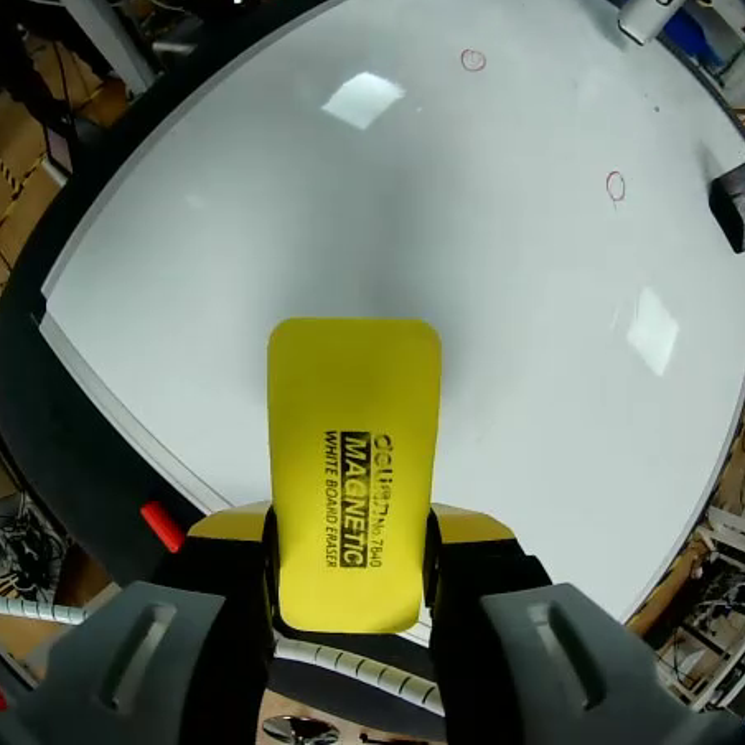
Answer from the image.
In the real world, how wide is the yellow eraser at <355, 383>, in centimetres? ~4.7 centimetres.
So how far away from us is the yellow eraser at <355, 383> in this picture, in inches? ~3.8 inches.
